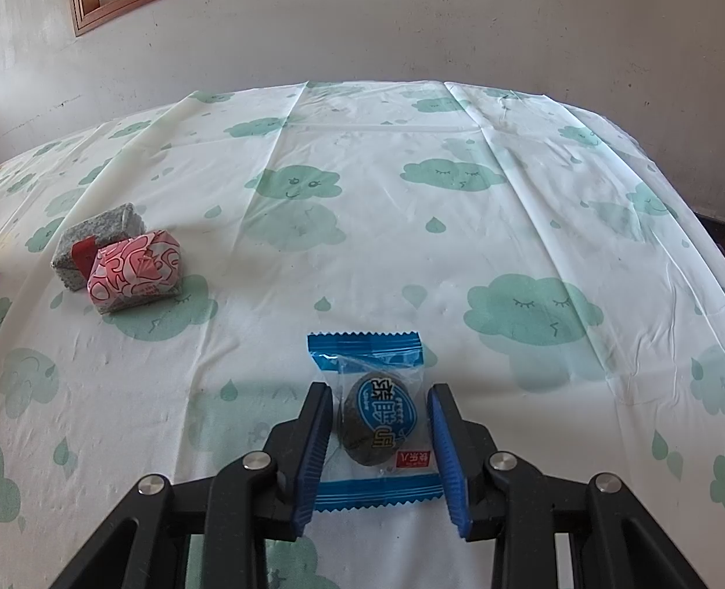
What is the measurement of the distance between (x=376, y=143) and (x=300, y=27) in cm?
87.0

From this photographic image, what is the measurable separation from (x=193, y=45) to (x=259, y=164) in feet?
3.28

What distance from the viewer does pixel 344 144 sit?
26.4 centimetres

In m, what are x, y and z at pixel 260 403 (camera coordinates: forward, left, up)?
(0.128, 0.039, -0.041)

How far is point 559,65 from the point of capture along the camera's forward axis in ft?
2.67

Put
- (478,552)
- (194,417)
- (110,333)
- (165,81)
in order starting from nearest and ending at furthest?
(478,552)
(194,417)
(110,333)
(165,81)

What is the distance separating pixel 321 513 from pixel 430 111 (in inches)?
13.33

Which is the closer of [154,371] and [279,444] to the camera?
[279,444]

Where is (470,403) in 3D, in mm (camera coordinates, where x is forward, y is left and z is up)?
(126, -41, -41)

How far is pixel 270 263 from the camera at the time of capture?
17.7 centimetres

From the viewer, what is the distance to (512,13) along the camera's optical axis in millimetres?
722

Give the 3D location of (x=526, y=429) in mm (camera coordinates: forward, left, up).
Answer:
(117, -61, -51)

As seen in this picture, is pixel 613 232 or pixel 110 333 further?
pixel 613 232

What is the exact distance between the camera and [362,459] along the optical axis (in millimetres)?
98

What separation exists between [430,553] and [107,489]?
0.12 m

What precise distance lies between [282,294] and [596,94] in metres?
1.25

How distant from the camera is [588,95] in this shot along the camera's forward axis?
86.4 cm

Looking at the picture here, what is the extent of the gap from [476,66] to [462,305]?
1.03 m

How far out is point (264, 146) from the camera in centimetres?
26.8

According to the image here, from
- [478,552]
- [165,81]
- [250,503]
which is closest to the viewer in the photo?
[250,503]

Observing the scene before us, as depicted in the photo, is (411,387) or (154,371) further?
(154,371)

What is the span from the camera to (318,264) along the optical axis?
0.18 metres

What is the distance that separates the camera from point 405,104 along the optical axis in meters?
0.33
